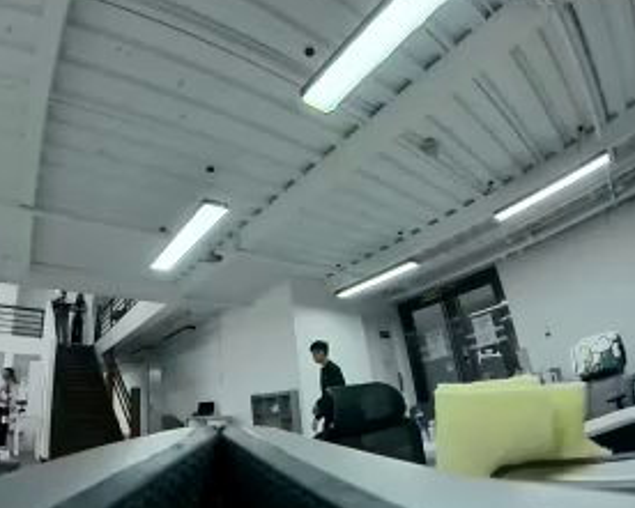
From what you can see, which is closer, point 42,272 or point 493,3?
point 493,3

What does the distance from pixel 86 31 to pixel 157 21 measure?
1.213ft

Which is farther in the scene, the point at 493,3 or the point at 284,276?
the point at 284,276

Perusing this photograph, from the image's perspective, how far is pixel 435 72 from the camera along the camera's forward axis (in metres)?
2.056

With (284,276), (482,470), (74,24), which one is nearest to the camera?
(482,470)

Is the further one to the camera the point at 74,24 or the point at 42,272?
the point at 42,272

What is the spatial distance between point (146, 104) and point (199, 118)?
1.145 feet

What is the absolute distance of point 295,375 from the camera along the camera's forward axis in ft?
14.068

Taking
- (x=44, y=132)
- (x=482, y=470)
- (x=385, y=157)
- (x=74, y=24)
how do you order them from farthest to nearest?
1. (x=385, y=157)
2. (x=44, y=132)
3. (x=74, y=24)
4. (x=482, y=470)

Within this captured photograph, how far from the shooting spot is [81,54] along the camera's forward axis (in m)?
1.380

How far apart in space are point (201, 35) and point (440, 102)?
1510mm

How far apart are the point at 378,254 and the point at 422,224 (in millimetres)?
782

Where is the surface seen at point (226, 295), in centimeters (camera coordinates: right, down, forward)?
(-130.8, 61.4, 492.7)

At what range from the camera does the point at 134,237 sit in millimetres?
3151

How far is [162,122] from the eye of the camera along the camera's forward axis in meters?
1.975

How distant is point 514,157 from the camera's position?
10.409 feet

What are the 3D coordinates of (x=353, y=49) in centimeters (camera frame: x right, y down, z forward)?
(19.8, -91.2, 147.5)

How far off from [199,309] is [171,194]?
291.7 cm

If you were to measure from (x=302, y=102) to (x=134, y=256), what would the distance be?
2.596m

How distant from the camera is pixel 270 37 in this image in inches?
65.75

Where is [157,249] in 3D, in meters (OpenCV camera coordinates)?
(-1.711, -0.056, 3.461)

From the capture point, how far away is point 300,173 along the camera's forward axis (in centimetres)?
280.1

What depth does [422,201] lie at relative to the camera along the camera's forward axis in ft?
11.845
